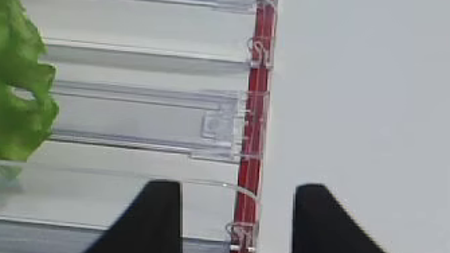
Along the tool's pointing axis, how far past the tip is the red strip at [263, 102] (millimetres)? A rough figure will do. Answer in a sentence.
The fingertips would draw even with the red strip at [263, 102] after a forward move of 212mm.
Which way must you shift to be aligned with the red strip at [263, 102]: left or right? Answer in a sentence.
Relative to my fingers, the red strip at [263, 102] is on my right.
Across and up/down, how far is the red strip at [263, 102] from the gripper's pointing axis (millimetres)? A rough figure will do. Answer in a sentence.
In the gripper's frame, pointing the fingers straight at the red strip at [263, 102] calls for a shift of 11mm right and 70mm down.
